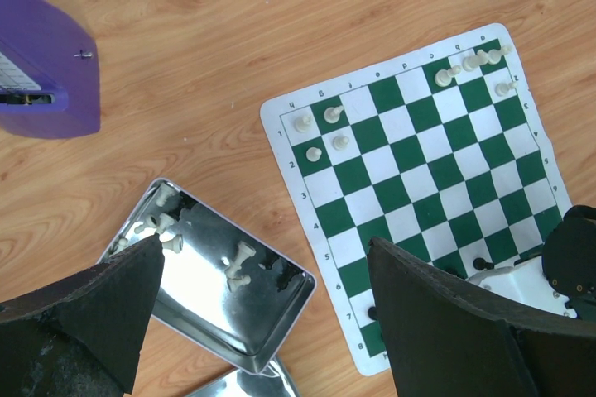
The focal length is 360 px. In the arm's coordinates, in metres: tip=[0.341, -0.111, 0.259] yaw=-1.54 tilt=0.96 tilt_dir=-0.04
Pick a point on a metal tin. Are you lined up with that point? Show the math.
Metal tin: at (239, 322)
Going straight down, the gripper lands at: (244, 233)
Gap right in the image ~ -0.003 m
Gap up in the image ~ -0.098 m
Image right, in the arm's axes = (cos(yaw), sin(yaw)) = (cos(-1.54), sin(-1.54)) = (0.031, -1.000)
Image up, in the arm's axes = (-sin(yaw), cos(yaw)) = (1.000, 0.031)
Move = gap right * image right + gap up * image up = -0.003 * (0.031, -1.000) + (-0.098) * (1.000, 0.031) = (-0.098, 0.000) m
Goal = tip + move = (0.341, -0.111) + (-0.098, 0.000) = (0.243, -0.111) m
Distance to move = sqrt((-0.098)**2 + 0.000**2) = 0.098 m
Lined up (within 0.02 m)? 0.098 >= 0.02, so no
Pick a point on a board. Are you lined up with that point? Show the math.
Board: at (441, 182)
Going straight down, the gripper lands at: (244, 233)
Gap right in the image ~ 0.235 m
Gap up in the image ~ 0.062 m
Image right, in the arm's axes = (cos(yaw), sin(yaw)) = (cos(-1.54), sin(-1.54)) = (0.031, -1.000)
Image up, in the arm's axes = (-sin(yaw), cos(yaw)) = (1.000, 0.031)
Move = gap right * image right + gap up * image up = 0.235 * (0.031, -1.000) + 0.062 * (1.000, 0.031) = (0.069, -0.233) m
Goal = tip + move = (0.341, -0.111) + (0.069, -0.233) = (0.410, -0.344) m
Distance to move = sqrt(0.069**2 + (-0.233)**2) = 0.243 m
Lined up (within 0.02 m)? 0.243 >= 0.02, so no
